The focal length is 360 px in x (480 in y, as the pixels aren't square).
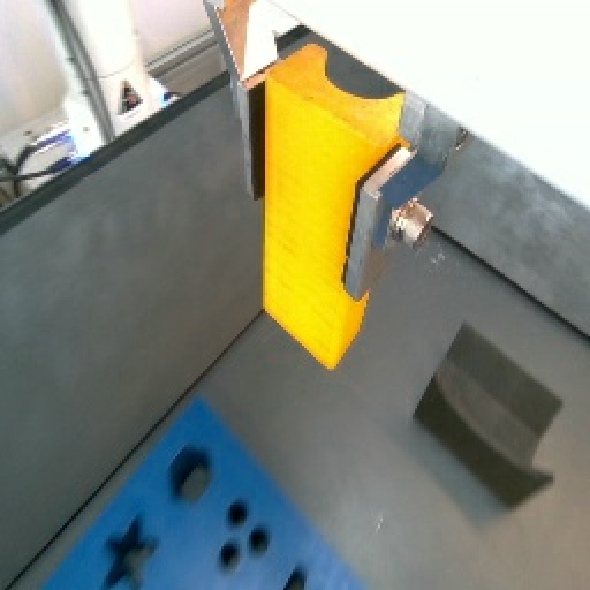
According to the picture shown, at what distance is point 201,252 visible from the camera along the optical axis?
0.438 metres

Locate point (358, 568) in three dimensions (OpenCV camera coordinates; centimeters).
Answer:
(6.9, 19.9, 35.1)

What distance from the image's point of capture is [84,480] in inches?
14.61

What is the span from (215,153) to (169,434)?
25.3 centimetres

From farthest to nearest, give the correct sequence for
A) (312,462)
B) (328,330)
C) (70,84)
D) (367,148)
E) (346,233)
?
(70,84) > (312,462) > (328,330) > (346,233) > (367,148)

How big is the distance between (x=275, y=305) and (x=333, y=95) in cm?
8.9

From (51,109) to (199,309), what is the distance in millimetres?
613

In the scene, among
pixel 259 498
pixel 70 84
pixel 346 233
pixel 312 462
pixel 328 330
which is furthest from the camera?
pixel 70 84

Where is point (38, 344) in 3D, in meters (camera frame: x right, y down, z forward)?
(-0.244, 0.035, 0.348)

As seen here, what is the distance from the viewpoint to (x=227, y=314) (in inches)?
17.96

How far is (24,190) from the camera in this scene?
58.9 cm

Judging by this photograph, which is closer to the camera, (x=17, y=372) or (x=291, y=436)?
(x=17, y=372)

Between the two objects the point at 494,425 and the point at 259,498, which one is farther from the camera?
the point at 494,425

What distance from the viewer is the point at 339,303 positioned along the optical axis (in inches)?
6.10

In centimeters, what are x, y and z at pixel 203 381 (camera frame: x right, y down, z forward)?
(-10.3, 7.8, 44.3)

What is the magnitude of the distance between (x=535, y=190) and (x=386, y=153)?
500mm

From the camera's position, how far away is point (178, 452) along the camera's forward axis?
0.352m

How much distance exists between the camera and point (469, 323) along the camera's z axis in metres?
0.486

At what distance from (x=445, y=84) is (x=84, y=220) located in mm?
384

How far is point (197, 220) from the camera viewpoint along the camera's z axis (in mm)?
433

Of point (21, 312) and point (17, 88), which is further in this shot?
point (17, 88)

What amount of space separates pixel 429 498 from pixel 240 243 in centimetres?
31.2

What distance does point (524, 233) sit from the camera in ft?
1.645
